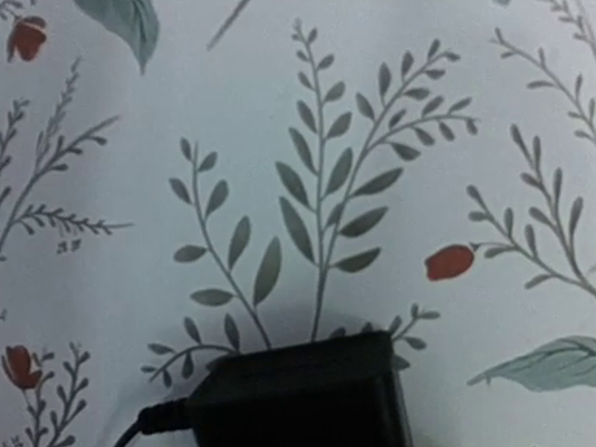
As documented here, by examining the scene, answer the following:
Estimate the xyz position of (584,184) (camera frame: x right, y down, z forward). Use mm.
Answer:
(54, -8, 90)

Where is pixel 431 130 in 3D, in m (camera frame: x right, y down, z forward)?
(0.024, -0.017, 0.095)

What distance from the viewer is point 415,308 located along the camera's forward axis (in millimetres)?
98

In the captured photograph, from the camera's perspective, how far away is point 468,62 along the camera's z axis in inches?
3.64

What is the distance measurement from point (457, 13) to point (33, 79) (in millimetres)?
91

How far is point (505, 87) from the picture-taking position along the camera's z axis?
0.092 metres

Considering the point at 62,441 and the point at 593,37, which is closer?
the point at 593,37

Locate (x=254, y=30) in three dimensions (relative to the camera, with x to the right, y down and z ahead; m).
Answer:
(-0.009, -0.038, 0.098)

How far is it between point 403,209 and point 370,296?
18 mm

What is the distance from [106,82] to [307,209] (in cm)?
5.1

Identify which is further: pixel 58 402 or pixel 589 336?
pixel 58 402

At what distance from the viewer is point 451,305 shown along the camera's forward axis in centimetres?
9.7

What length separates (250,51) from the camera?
0.099 meters

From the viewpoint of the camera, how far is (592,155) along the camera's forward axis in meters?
0.090

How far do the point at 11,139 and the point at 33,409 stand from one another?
6.5 cm

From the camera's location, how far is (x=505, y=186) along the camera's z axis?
3.67 inches

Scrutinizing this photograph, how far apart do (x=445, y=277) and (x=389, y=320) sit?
14mm

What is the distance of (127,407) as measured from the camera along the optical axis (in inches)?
4.33

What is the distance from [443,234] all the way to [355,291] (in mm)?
20

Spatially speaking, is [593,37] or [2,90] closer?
[593,37]

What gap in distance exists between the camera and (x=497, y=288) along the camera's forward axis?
9.5 cm
